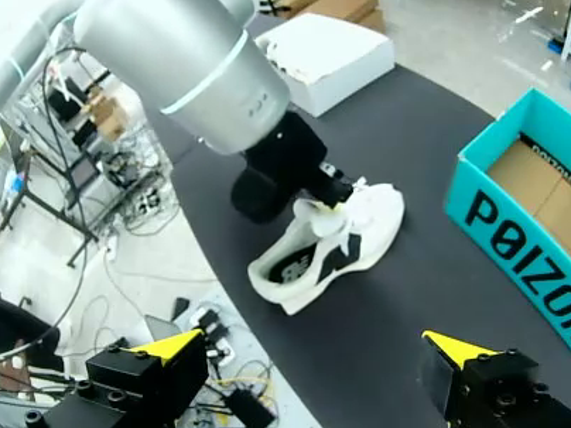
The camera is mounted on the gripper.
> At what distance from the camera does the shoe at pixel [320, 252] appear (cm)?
That's 42.8 cm.
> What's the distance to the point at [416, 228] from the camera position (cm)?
Around 50.0 cm.
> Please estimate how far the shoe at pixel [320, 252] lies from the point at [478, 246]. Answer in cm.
About 28.7 cm.
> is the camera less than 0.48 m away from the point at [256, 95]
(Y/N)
Y
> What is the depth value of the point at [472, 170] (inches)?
Roughly 14.1 in from the viewpoint.
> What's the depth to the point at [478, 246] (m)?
Approximately 0.445 m.
